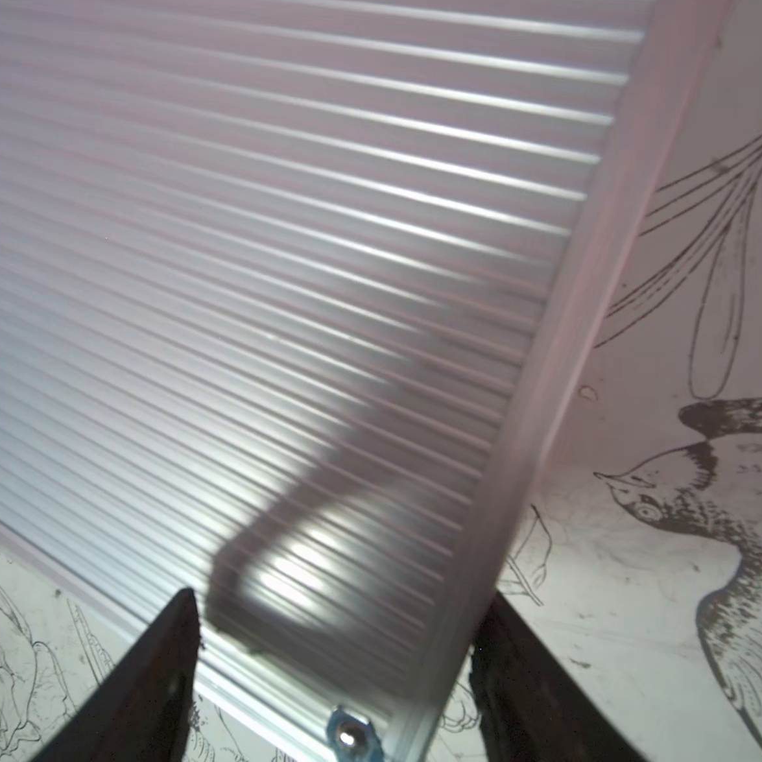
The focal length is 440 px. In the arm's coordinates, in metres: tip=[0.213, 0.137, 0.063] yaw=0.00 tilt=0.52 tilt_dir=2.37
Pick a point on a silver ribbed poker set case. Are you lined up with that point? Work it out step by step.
Silver ribbed poker set case: pixel (237, 233)
Going straight down, the gripper lands at: (335, 614)
Offset right in the image ≈ -0.018 m
Offset up in the image ≈ 0.075 m
Image right, in the arm's axes = (cos(yaw), sin(yaw)) = (cos(0.00), sin(0.00)) = (1.000, 0.000)
Image up, in the arm's axes = (-sin(yaw), cos(yaw)) = (0.000, 1.000)
Move = offset right × image right + offset up × image up = -0.018 × (1.000, 0.000) + 0.075 × (0.000, 1.000) = (-0.018, 0.075) m
Target = tip + move = (0.213, 0.137) + (-0.018, 0.075) = (0.195, 0.212) m
Distance to move = √((-0.018)² + 0.075²) = 0.077 m
Lined up (within 0.02 m)? 0.077 ≥ 0.02, so no
